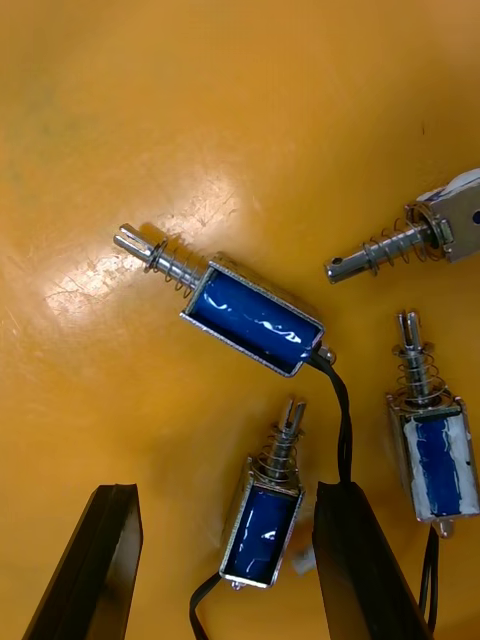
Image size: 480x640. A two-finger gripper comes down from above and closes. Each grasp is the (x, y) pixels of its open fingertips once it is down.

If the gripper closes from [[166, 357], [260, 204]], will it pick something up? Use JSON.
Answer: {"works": true}

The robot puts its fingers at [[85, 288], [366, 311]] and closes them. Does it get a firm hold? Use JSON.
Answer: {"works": false, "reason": "blocked"}

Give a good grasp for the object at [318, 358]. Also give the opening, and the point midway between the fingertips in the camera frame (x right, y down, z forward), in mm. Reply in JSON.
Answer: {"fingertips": [[208, 384], [291, 220]], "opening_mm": 47, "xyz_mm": [4, -1, 99]}

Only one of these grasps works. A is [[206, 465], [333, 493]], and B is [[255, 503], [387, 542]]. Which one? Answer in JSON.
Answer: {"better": "A", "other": "finger_hits_object"}

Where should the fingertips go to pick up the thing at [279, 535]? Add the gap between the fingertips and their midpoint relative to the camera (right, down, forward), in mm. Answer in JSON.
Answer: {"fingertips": [[201, 470], [335, 511]], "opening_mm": 39, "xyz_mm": [11, 51, 110]}

